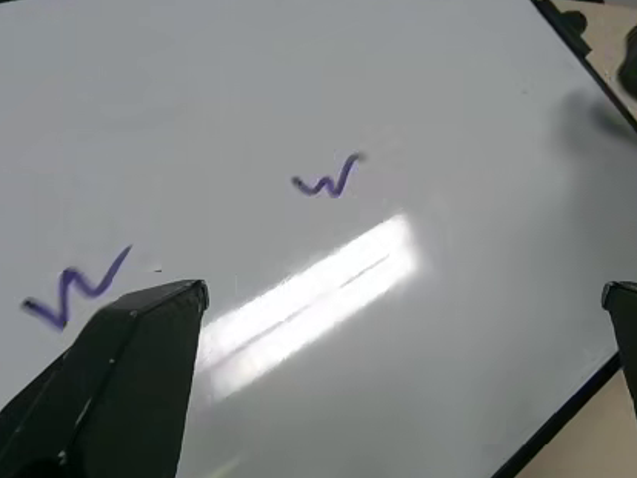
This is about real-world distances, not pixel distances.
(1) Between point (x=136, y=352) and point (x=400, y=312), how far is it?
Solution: 11.8 centimeters.
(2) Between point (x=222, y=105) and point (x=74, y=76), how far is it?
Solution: 4.4 centimeters.
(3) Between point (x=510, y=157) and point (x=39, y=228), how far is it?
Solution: 16.2 centimeters.
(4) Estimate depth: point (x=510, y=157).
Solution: 22.8 centimeters.
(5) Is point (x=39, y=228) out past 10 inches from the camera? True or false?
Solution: False.
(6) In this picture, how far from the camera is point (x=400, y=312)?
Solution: 18.4 centimeters.
